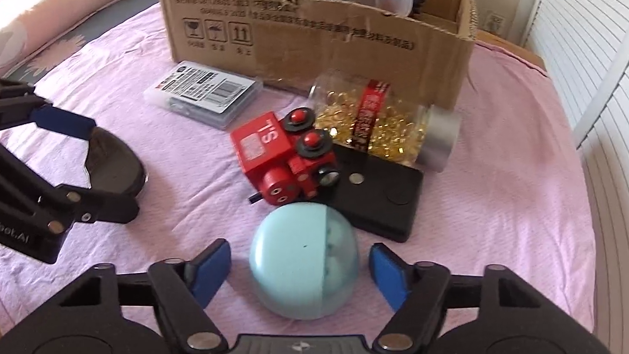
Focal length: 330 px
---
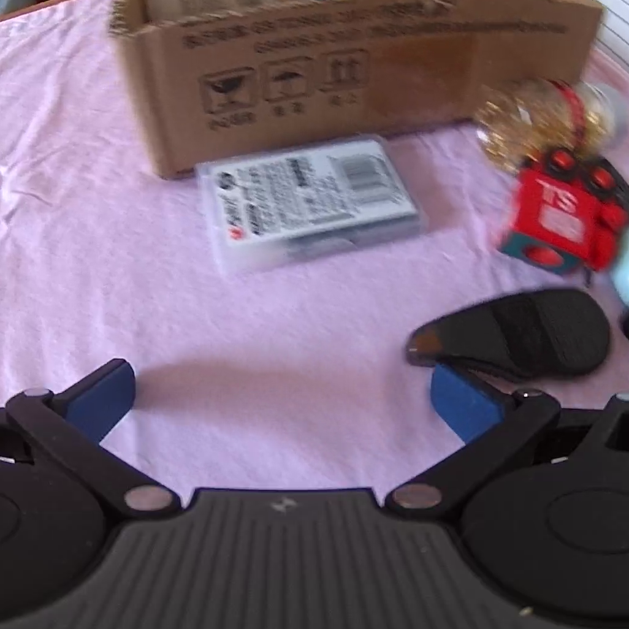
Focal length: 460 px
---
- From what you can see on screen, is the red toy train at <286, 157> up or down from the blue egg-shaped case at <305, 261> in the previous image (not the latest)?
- Up.
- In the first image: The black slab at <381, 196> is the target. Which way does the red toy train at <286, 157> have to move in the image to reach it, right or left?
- Right.
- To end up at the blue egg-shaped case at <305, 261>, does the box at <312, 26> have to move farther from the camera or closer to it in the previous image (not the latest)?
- Closer.
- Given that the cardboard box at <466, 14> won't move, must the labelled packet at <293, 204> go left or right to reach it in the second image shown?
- Right.
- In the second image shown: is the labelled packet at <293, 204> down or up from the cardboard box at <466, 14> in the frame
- Down.
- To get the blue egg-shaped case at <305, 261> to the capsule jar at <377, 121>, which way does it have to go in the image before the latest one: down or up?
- Up.
